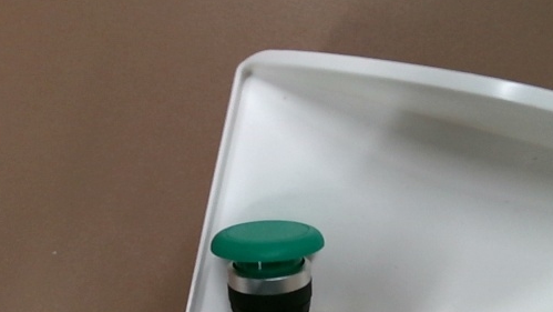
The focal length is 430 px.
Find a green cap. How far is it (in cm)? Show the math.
Pixel: (265, 249)
Edge pixels: (211, 248), (319, 248)
Size in the image = 319 - 211 = 108 px
Actual size ≈ 3.7 cm
Distance from the camera = focal length * actual size / size in the image = 430 * 3.7 / 108 = 14.7 cm
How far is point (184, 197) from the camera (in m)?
0.248
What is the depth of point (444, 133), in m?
0.159
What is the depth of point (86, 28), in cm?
22.9
